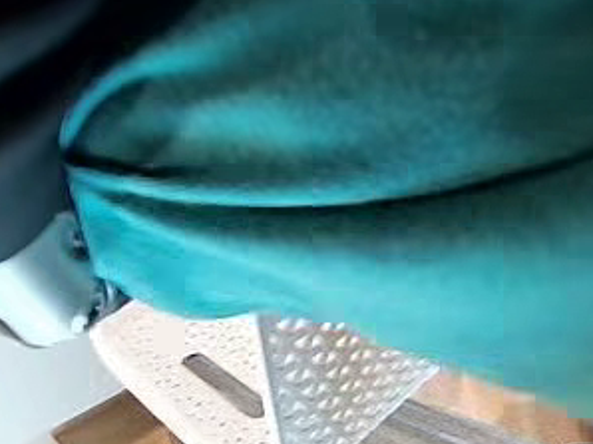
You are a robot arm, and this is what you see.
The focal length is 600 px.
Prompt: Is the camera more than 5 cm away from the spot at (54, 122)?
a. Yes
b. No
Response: a.

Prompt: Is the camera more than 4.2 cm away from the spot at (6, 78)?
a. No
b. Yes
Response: b.

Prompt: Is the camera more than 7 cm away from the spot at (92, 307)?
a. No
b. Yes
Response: b.

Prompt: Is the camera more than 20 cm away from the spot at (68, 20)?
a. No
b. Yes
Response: a.

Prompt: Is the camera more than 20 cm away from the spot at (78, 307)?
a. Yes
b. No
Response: b.

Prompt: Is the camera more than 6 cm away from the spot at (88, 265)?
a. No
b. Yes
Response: b.

